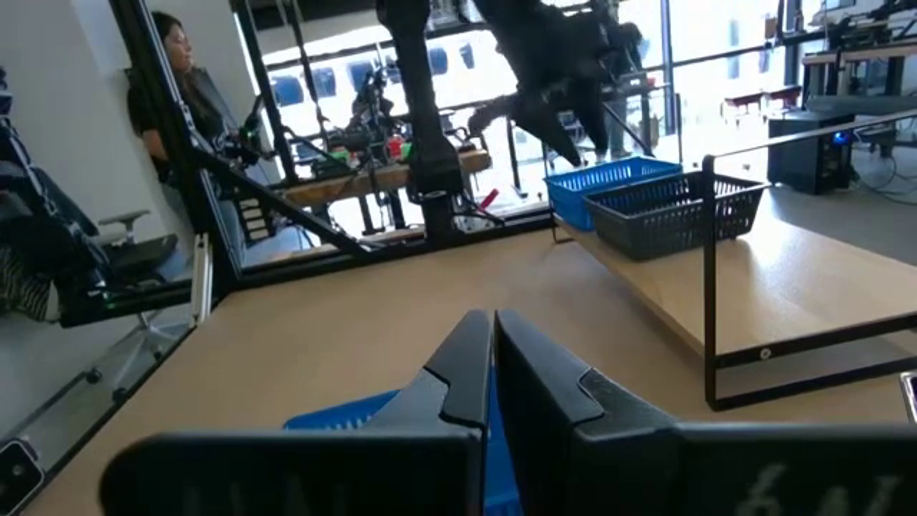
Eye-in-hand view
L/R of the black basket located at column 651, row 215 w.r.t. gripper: Right.
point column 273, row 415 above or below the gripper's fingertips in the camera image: Below.
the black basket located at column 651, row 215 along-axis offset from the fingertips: 33.2cm.
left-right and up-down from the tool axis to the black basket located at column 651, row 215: Right 16.8cm, then down 6.1cm.
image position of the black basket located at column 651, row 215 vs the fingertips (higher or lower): Higher.
